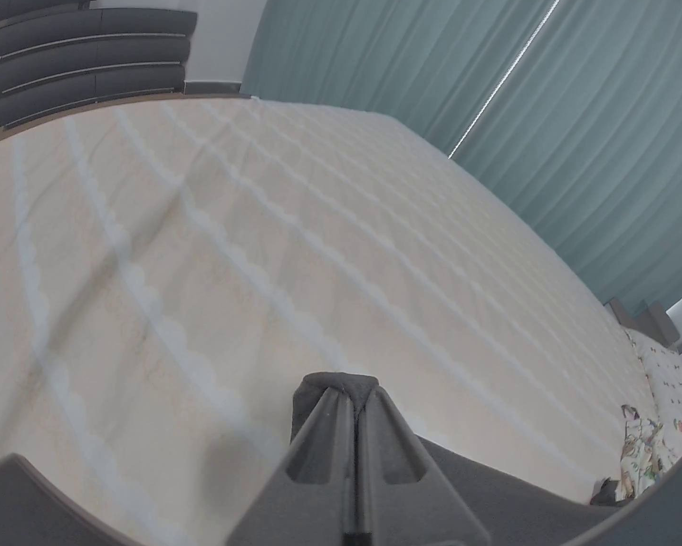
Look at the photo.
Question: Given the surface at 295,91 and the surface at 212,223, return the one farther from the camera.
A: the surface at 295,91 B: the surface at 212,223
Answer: A

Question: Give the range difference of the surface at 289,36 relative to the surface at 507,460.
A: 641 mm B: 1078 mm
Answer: B

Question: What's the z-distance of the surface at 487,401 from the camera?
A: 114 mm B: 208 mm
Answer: B

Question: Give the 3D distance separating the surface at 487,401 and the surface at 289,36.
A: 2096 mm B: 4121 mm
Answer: A

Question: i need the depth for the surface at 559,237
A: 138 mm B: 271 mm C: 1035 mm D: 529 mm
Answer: C

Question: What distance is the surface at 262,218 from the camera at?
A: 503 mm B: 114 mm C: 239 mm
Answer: C

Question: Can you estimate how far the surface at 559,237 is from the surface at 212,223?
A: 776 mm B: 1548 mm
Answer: B

